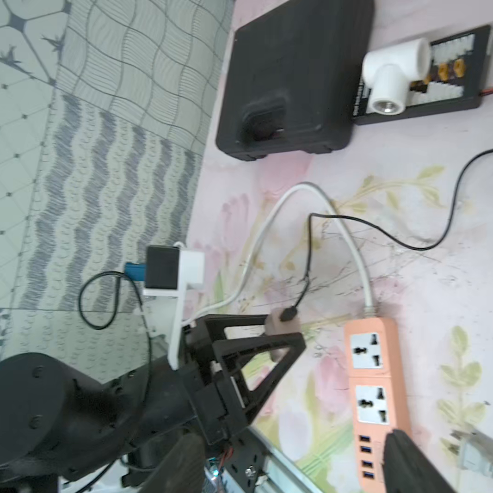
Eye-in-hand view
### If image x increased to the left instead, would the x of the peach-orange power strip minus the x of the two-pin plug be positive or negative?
positive

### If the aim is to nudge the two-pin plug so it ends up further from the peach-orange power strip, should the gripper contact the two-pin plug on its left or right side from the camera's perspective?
left

